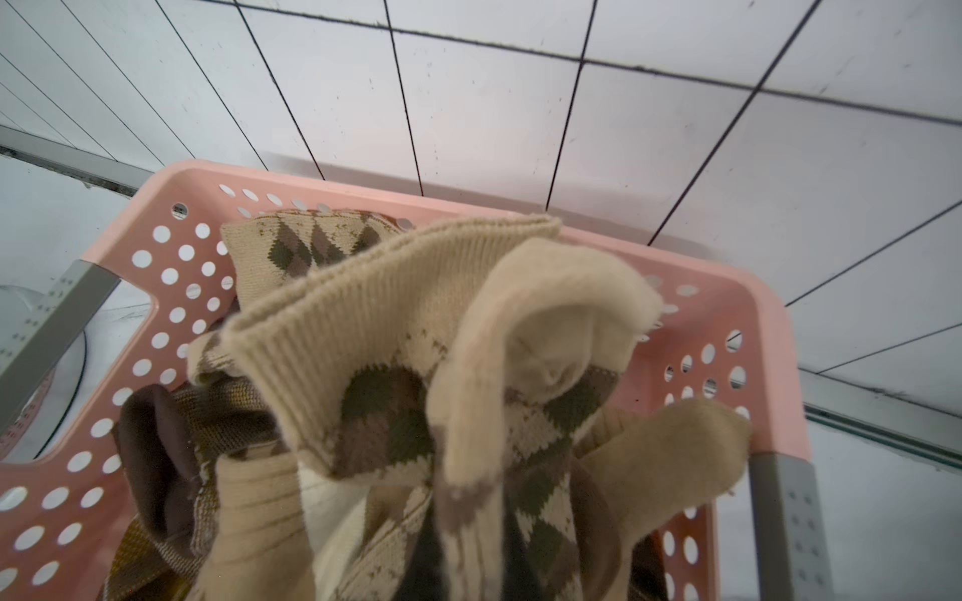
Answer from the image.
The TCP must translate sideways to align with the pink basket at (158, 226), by 17 cm to the left.
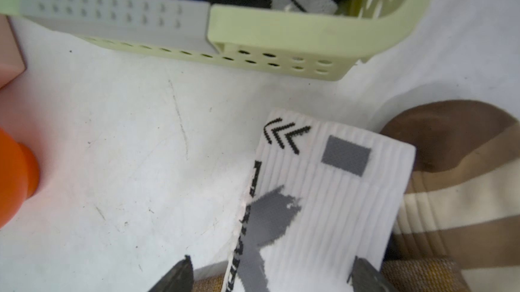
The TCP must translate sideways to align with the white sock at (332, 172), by 3 cm to the right.
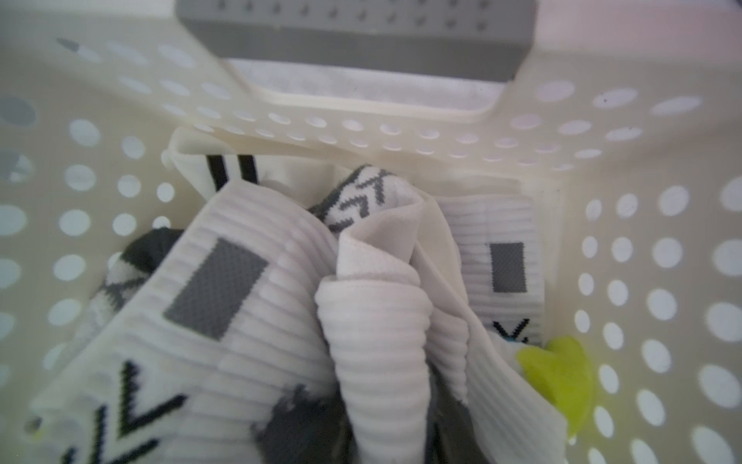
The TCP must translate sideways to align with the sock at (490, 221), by 5 cm to the right.
